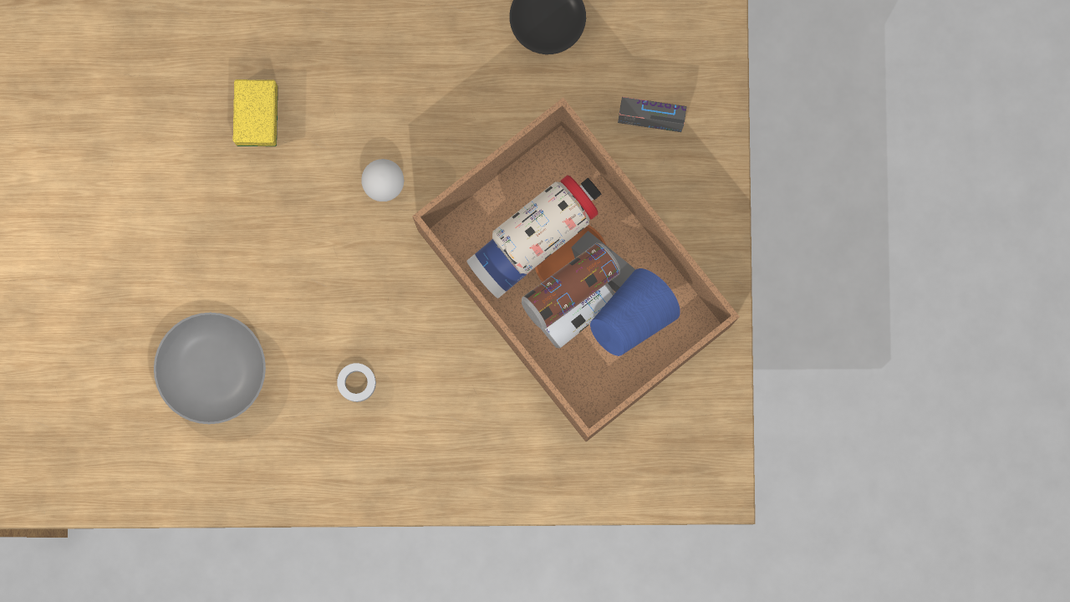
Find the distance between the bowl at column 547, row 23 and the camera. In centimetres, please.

370 centimeters

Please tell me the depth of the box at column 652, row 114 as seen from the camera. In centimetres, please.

362 centimeters

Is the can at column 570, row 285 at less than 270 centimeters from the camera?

nope

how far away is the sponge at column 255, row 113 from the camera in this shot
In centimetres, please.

366 centimeters

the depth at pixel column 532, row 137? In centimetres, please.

360 centimeters

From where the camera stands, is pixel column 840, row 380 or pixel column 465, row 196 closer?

pixel column 465, row 196

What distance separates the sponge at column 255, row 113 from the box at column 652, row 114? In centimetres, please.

56 centimeters

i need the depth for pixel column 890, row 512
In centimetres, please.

444 centimeters

